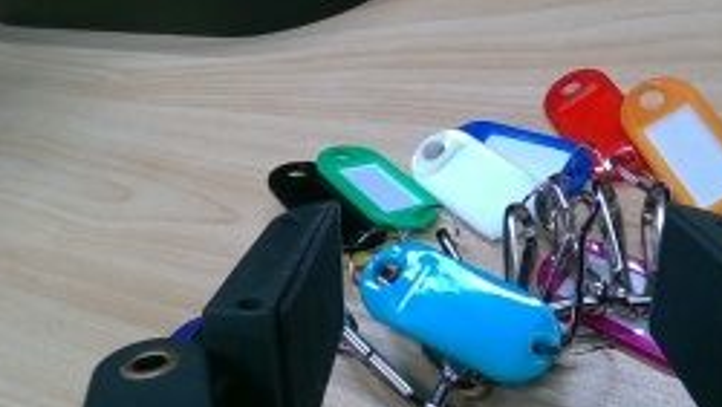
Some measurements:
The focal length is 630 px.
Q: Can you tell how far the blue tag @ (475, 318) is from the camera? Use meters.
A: Approximately 0.138 meters
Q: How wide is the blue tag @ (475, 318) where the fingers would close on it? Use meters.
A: Approximately 0.021 meters
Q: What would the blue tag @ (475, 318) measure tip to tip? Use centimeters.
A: Approximately 4.8 centimeters
